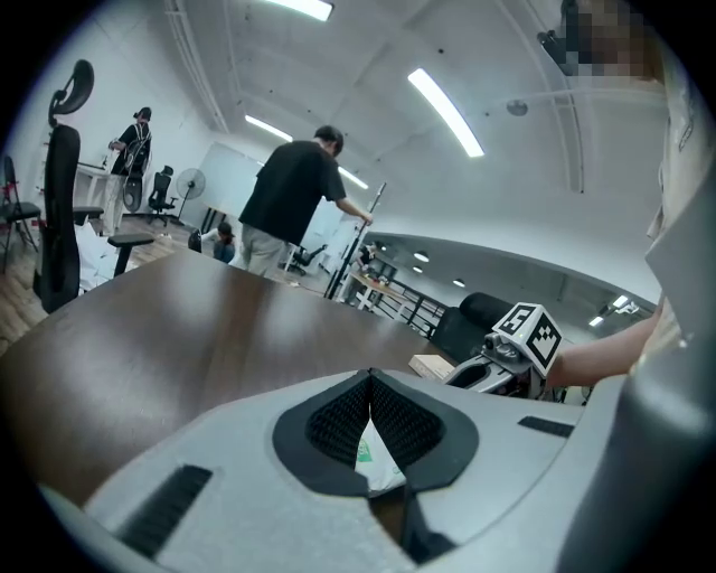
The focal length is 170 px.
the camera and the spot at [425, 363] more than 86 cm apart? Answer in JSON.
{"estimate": false}
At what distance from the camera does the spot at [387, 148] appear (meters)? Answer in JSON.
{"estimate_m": 3.113}
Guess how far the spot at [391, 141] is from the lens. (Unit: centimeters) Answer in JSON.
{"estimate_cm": 290.4}
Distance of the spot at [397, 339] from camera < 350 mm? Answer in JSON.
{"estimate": false}
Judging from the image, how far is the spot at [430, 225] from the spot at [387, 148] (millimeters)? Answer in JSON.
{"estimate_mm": 1987}
